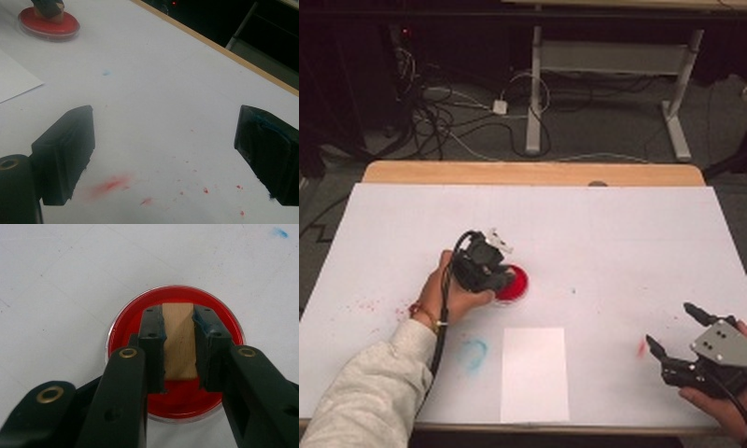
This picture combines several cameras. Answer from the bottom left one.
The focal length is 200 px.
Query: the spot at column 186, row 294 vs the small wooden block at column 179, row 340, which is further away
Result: spot at column 186, row 294
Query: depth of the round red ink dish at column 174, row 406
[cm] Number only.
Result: 10.6
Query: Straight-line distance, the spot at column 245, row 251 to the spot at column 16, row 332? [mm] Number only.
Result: 168
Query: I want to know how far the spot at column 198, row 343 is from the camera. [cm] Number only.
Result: 9.3
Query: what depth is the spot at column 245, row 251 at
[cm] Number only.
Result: 14.2
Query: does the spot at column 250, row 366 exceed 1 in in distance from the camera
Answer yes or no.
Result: yes
